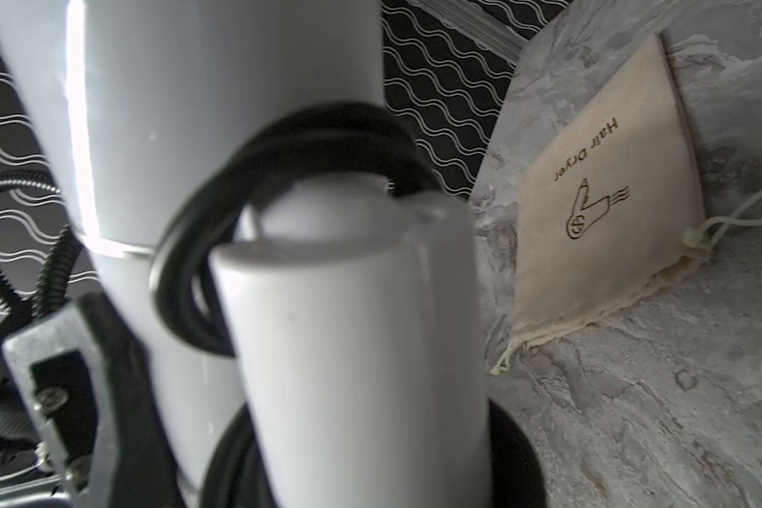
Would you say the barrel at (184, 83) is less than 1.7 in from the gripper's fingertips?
No.

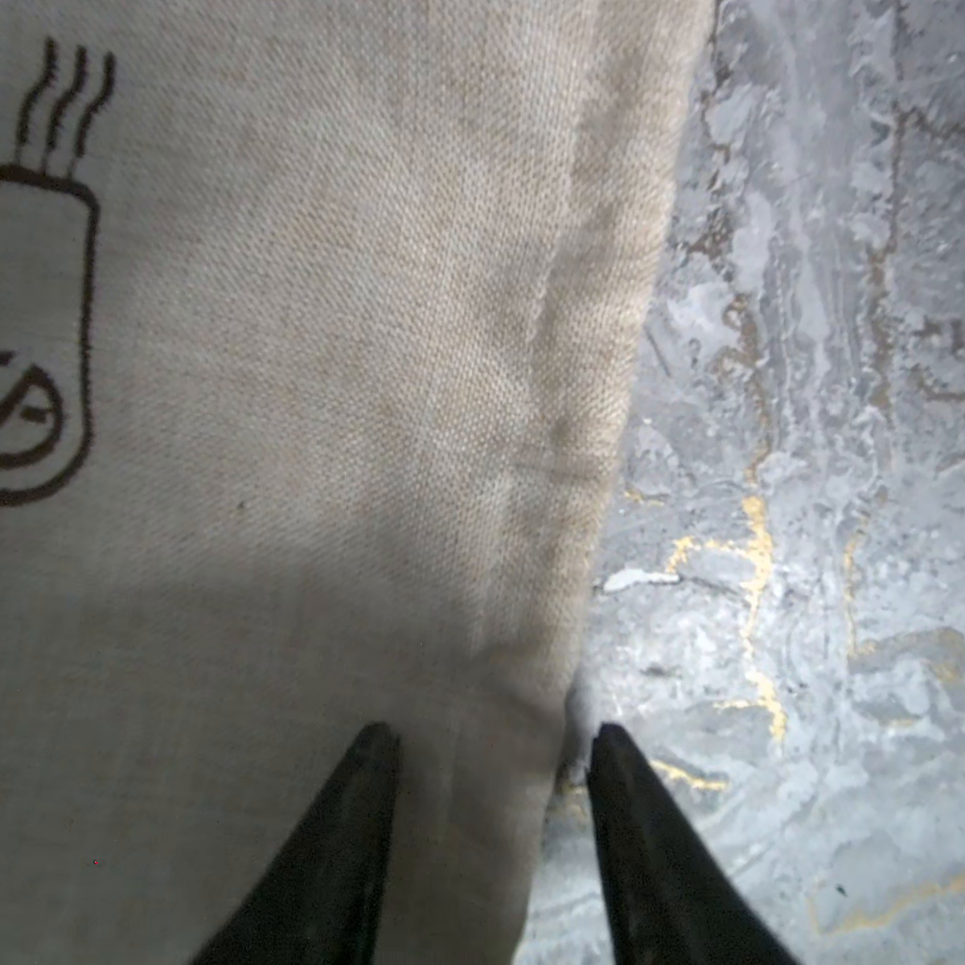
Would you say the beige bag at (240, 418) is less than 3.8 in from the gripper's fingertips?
Yes.

